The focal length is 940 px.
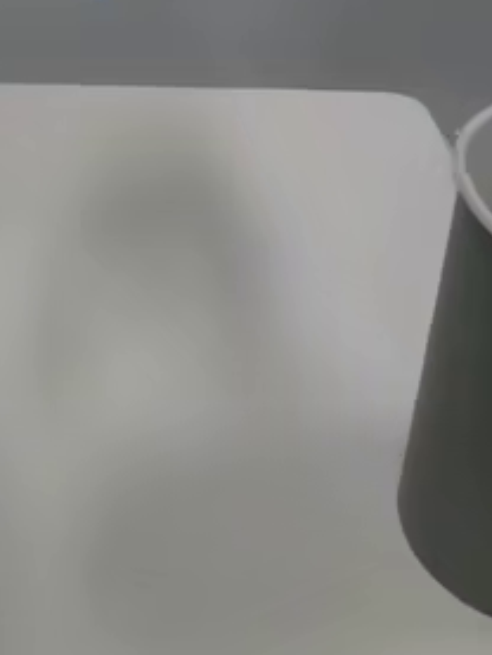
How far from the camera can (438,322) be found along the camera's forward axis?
0.47m

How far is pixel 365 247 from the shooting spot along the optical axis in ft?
2.58

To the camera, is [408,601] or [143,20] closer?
[408,601]

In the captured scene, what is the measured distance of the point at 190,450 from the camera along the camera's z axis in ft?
1.93

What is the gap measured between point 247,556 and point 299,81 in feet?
5.02

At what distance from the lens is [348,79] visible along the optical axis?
1.94 m

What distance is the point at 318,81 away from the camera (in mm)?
1929

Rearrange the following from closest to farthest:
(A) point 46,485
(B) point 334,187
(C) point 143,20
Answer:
(A) point 46,485 → (B) point 334,187 → (C) point 143,20

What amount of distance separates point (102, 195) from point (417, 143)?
32.4 centimetres

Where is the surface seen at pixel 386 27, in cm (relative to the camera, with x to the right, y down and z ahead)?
(27.1, -58.1, 188.2)

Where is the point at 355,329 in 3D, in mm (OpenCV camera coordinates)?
(81, 3, 699)

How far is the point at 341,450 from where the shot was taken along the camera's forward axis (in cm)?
60.2

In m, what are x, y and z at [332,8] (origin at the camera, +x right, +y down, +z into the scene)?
(0.161, -0.603, 1.834)

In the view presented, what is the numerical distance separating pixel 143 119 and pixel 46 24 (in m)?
0.94

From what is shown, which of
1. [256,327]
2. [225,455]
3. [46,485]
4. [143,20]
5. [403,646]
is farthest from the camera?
[143,20]

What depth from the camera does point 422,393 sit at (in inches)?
20.00

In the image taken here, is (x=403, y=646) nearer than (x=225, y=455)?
Yes

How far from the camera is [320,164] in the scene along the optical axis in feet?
2.90

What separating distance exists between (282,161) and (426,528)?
45.1 cm

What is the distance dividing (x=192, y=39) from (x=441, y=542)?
1.48 m

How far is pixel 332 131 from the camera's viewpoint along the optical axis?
93.9 cm

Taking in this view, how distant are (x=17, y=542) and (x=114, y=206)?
359 millimetres
